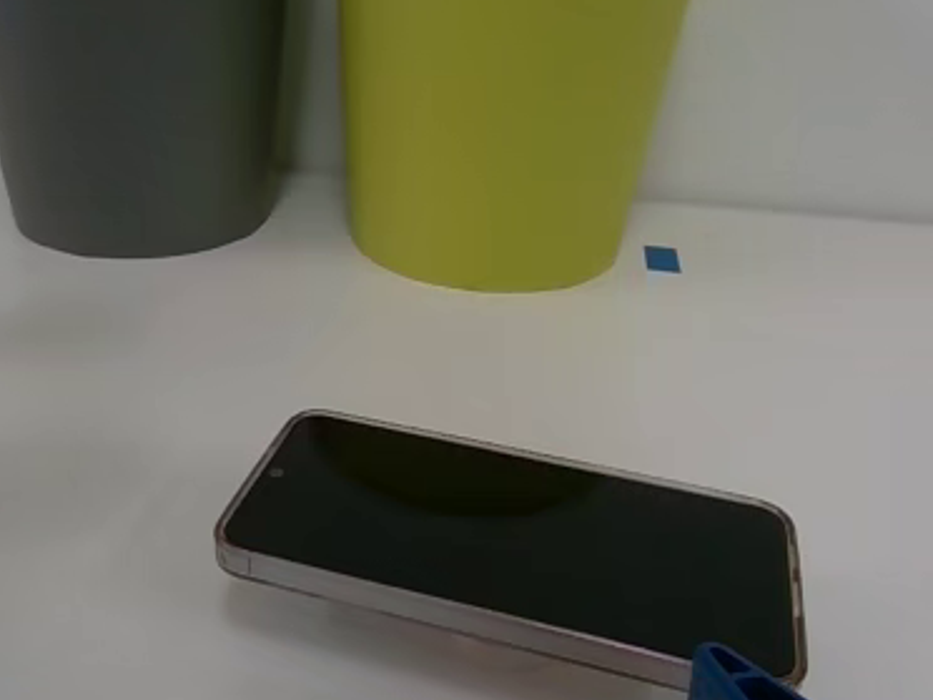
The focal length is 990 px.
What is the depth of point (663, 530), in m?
0.290
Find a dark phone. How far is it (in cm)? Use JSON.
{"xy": [512, 543], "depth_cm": 28.5}
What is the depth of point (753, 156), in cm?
63.9
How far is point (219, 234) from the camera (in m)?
0.568
